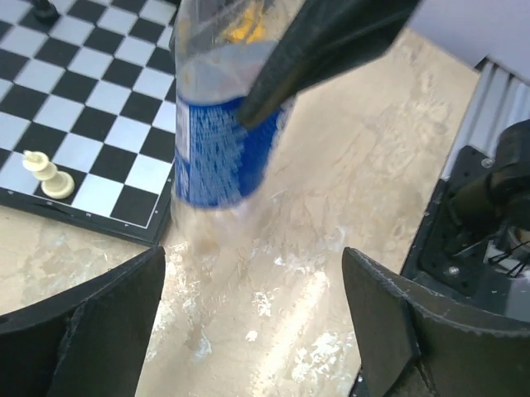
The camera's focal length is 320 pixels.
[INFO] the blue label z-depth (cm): 15.2
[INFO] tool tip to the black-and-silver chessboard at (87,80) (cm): 31.4
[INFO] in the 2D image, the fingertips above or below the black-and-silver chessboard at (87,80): below
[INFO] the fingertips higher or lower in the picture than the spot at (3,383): higher
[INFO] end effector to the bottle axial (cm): 4.0
